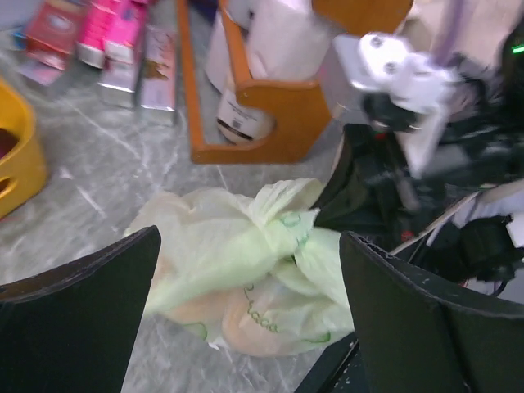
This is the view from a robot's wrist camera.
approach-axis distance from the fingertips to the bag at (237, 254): 4.5 centimetres
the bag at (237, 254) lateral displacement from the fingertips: Left by 1.3 centimetres
